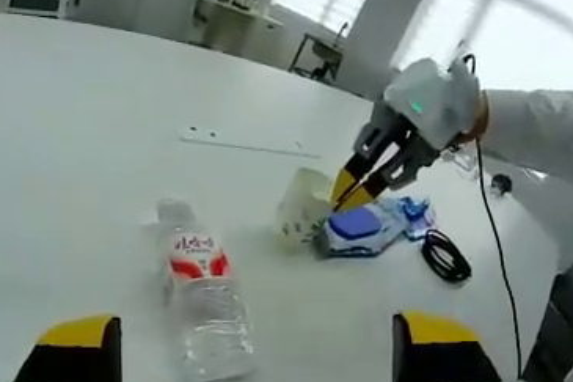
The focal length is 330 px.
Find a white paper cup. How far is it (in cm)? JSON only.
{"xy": [305, 208], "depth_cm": 35.8}
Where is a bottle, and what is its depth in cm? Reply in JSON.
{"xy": [208, 315], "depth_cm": 22.5}
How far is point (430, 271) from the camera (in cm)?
48.1
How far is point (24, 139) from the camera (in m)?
0.342
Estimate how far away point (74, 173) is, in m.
0.341
